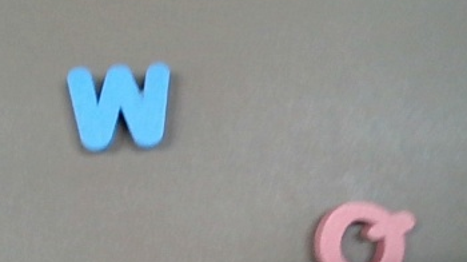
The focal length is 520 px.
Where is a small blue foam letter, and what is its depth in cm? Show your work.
Position in the image: (143, 106)
Endpoints: (74, 110), (167, 104)
Apparent size = √((167 − 74)² + (110 − 104)²) = 93 px
Actual size ≈ 3.5 cm
Distance = focal length × actual size ÷ apparent size = 520 × 3.5 ÷ 93 = 19.6 cm
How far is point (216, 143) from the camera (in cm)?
20.3
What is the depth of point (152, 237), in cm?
19.7
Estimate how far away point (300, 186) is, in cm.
20.3
